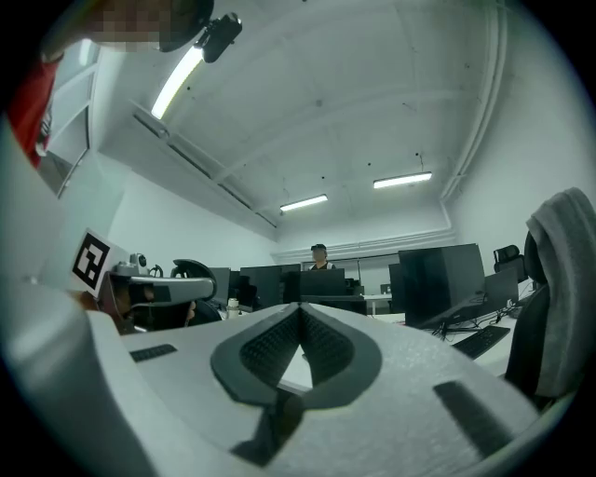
Query: The surface at (367, 249) closer than the surface at (310, 140)?
Result: No
Query: The surface at (224, 136) closer than the surface at (302, 197)?
Result: Yes
Query: Say how far the surface at (310, 140) is from the surface at (210, 166). Measure in feet. Round it. Number only.
Result: 8
Query: What's the 3D distance the surface at (224, 136) to the surface at (207, 216) in feet? Round it. Number only.
Result: 6
Query: The surface at (321, 196) — depth in feet? Round it. Number only.
Result: 10
Query: I'd like the distance from the camera to the surface at (210, 166). Measure in feet. Round it. Number only.
Result: 9
Query: Find the distance between the surface at (207, 216) and the camera. Measure in feet. Round it. Number only.
Result: 10
